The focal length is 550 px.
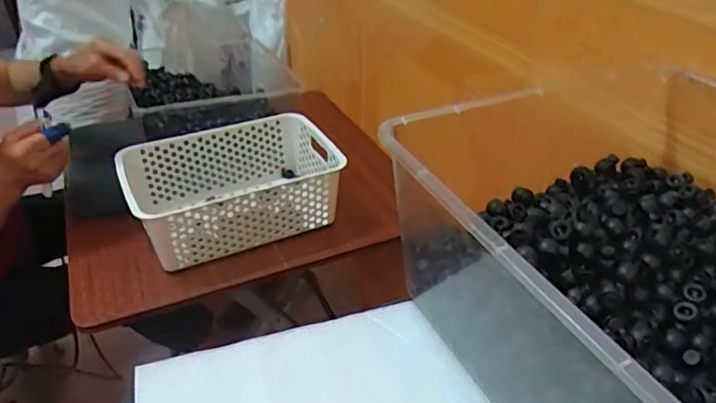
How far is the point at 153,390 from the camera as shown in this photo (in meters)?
0.372

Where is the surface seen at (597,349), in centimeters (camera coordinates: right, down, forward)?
(9.9, 6.1, 22.6)

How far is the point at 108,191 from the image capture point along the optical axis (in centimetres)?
104.0

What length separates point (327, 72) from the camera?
1.256 metres

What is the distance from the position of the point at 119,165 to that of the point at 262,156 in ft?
0.800

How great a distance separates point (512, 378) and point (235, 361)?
0.192 m

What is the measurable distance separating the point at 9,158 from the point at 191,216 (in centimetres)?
27.1

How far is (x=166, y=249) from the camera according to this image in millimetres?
776

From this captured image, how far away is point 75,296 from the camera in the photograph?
748mm

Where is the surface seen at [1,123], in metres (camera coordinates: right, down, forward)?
(-0.691, -0.151, 1.061)

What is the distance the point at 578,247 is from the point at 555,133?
406 mm

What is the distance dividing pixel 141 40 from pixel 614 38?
1.652 meters

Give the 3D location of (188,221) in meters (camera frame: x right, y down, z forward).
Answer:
(-0.231, 0.028, 0.749)

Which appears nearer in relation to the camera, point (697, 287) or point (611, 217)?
point (697, 287)

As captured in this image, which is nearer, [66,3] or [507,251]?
[507,251]

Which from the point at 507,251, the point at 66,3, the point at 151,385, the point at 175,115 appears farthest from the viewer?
the point at 66,3

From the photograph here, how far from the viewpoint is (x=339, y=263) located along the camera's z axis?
839 millimetres

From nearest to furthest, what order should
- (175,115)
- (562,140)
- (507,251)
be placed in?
1. (507,251)
2. (562,140)
3. (175,115)

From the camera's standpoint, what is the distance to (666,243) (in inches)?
15.69

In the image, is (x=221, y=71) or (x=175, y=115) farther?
(x=221, y=71)

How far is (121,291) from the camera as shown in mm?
763

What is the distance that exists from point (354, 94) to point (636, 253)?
962 mm

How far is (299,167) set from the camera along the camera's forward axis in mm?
980
